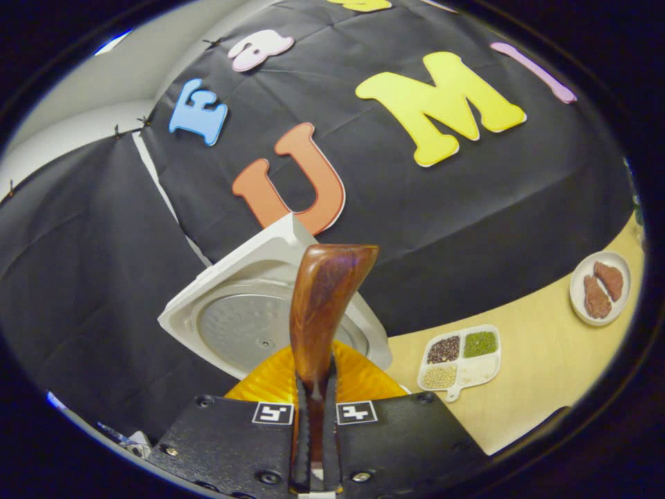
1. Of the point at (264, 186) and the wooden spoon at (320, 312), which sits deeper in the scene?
The point at (264, 186) is farther.
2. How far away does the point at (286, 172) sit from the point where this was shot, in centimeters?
52.7 cm from the camera.
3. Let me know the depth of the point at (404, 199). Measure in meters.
Around 0.472 m.
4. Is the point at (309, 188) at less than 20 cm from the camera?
no
